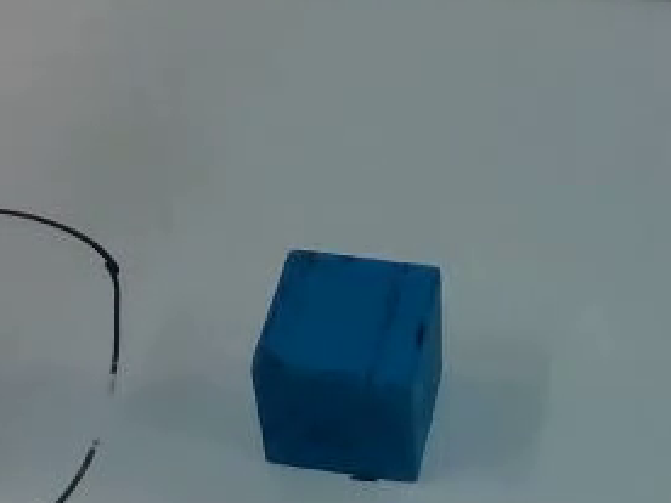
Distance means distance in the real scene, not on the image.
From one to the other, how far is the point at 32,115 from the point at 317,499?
224 mm

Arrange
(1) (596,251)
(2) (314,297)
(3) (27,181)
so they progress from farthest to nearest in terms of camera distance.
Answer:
(3) (27,181) → (1) (596,251) → (2) (314,297)

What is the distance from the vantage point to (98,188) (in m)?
0.570

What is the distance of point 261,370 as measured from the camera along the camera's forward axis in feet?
1.435

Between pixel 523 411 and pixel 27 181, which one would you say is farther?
pixel 27 181

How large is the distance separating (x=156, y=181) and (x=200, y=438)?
128 mm

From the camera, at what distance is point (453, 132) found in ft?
1.906

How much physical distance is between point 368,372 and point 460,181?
150 millimetres

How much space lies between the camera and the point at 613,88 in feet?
1.947

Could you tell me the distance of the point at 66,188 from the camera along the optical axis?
57.1 centimetres

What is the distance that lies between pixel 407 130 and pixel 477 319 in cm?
10.4

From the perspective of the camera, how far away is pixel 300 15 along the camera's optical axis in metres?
0.640

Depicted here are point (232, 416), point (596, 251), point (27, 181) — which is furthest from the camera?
point (27, 181)

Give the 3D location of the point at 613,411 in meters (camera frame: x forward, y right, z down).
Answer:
(0.476, 0.091, 0.052)

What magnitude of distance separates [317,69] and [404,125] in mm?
50

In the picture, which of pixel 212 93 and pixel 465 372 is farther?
pixel 212 93

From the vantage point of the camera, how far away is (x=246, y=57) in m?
0.622

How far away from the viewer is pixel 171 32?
636 mm

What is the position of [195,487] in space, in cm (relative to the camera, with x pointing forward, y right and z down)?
(46.5, -4.4, 7.4)

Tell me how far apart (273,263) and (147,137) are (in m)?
0.088

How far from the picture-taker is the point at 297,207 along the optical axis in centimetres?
55.5

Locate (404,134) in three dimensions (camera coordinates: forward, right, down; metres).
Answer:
(0.582, 0.027, -0.045)
